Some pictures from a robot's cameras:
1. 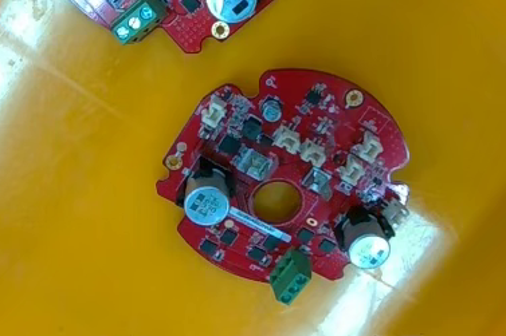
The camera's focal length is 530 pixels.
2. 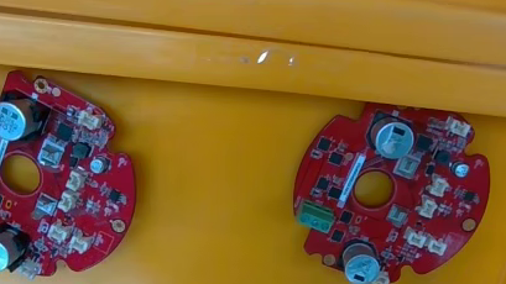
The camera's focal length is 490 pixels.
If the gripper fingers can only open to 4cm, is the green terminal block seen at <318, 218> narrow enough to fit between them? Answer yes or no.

Yes.

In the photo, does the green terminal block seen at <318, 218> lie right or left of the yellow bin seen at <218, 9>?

right

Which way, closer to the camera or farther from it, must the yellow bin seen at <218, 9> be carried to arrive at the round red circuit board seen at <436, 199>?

farther

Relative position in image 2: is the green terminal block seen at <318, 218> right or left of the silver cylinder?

right

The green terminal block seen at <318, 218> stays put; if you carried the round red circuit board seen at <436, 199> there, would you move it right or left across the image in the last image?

left

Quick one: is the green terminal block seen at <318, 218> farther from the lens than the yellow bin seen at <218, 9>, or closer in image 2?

farther

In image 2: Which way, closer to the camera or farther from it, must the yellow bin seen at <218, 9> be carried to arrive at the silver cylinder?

farther

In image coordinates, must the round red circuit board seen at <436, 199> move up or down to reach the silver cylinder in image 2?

down

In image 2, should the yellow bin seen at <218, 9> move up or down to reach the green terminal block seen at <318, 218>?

down

